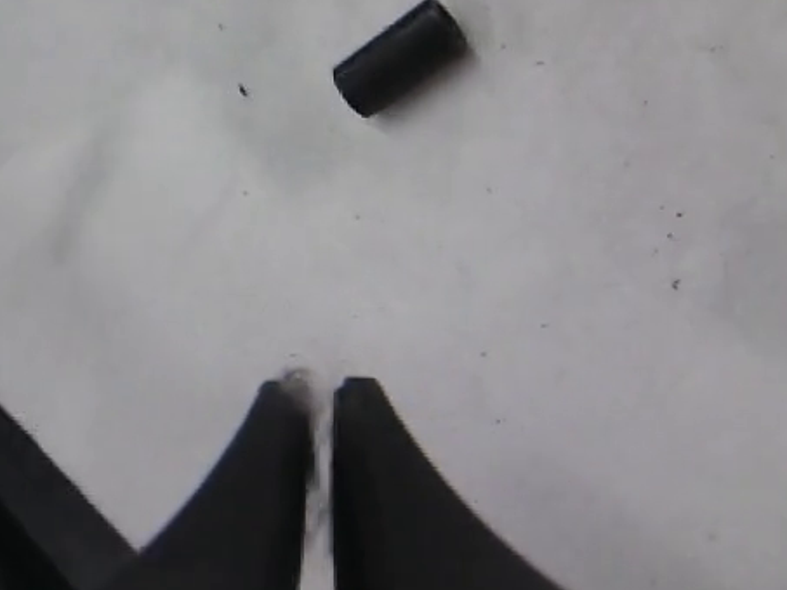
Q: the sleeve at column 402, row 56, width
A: Approximately 1.7 cm.
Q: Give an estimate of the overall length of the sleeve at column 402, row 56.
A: Approximately 3.4 cm.
